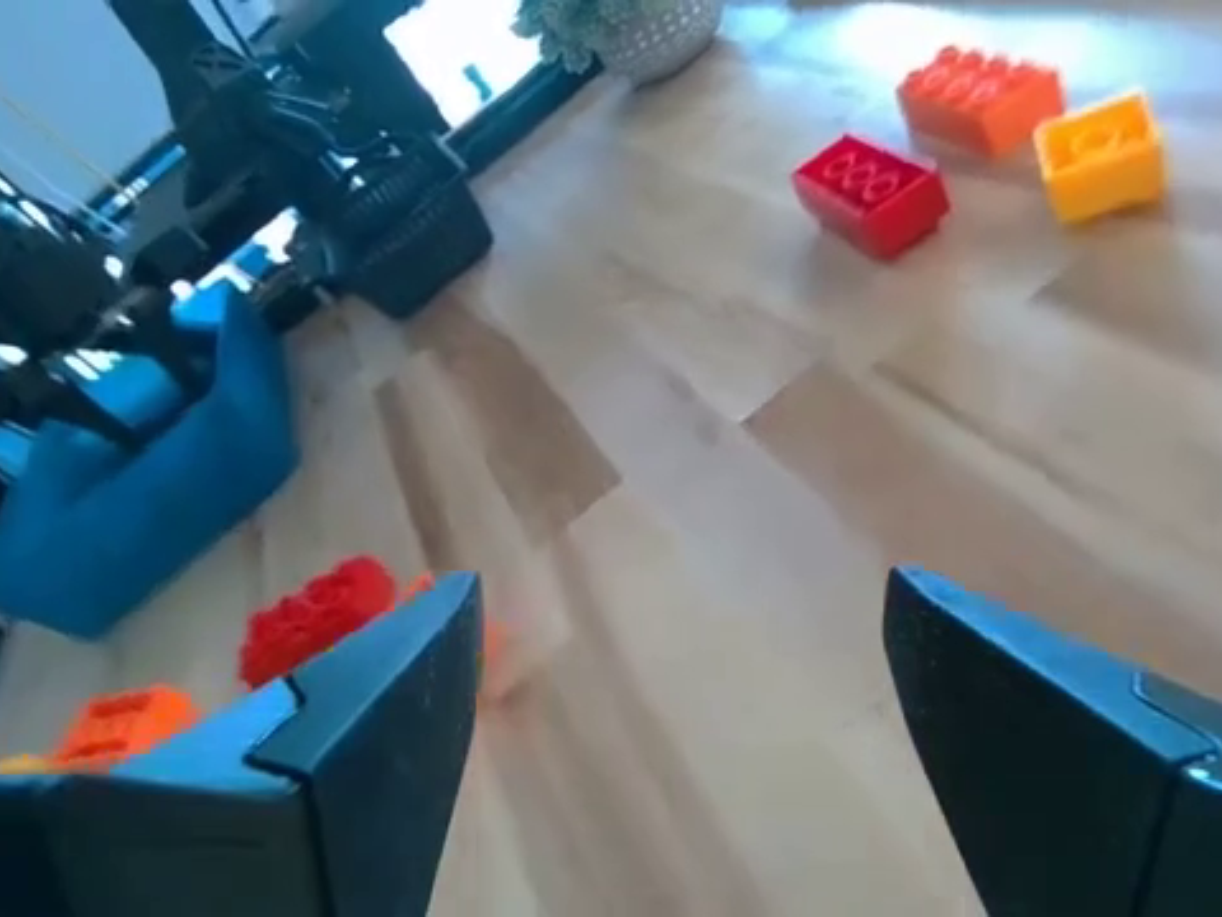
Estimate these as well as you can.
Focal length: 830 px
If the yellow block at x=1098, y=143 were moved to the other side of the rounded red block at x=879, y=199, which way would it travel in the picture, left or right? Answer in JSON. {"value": "left"}
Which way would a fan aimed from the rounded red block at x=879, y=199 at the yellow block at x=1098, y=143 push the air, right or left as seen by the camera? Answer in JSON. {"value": "right"}
